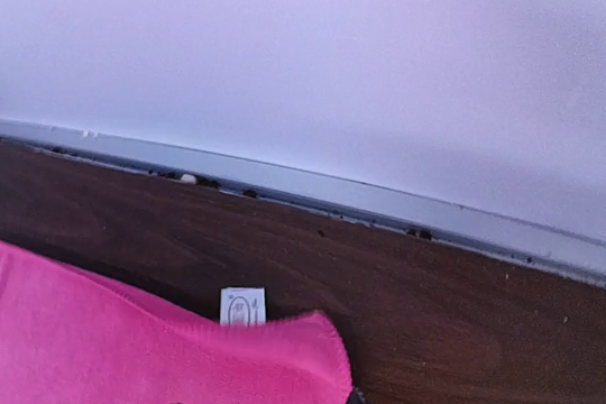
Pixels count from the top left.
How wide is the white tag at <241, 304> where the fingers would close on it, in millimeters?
27 mm
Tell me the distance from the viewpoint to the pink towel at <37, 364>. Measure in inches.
9.1 in from the camera.
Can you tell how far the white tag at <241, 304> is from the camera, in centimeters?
Estimated at 22.0 cm.
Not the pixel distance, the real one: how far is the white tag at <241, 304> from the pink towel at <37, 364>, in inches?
Straight line: 6.4 in.
